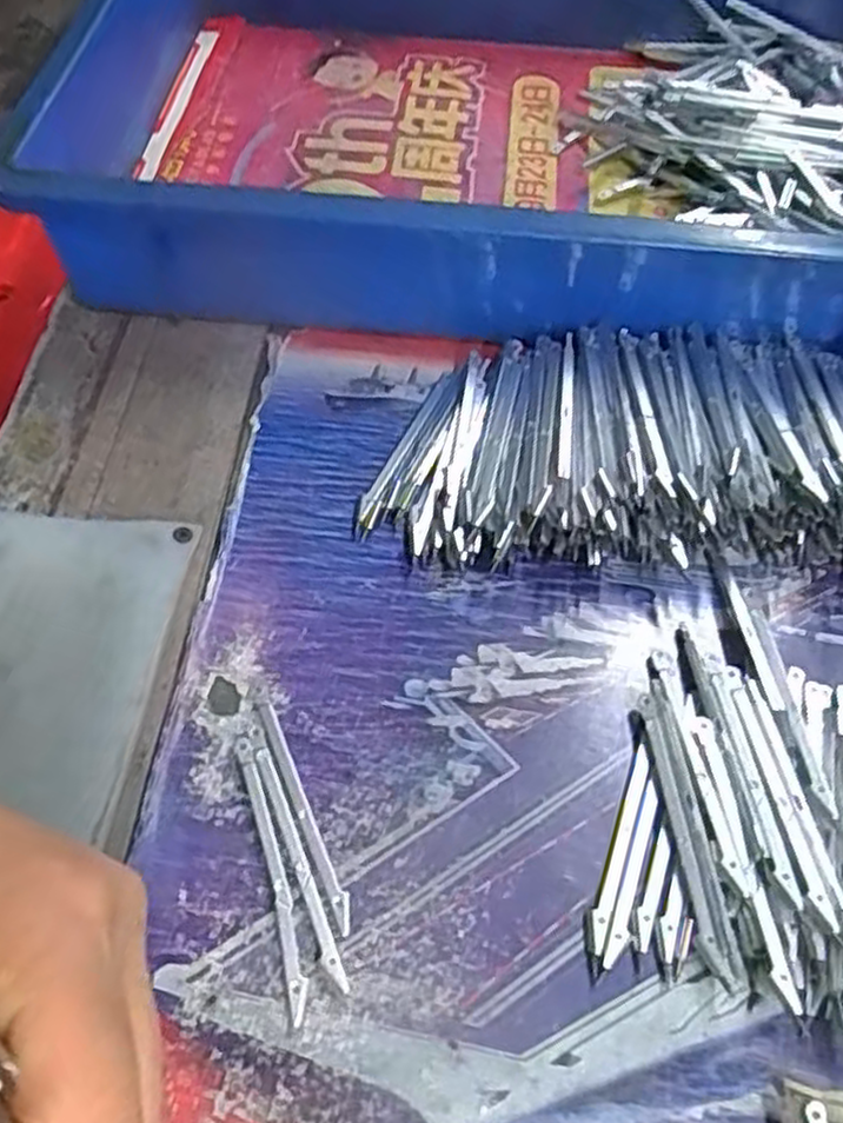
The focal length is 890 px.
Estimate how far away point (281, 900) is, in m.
0.282
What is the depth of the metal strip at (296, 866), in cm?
28.8
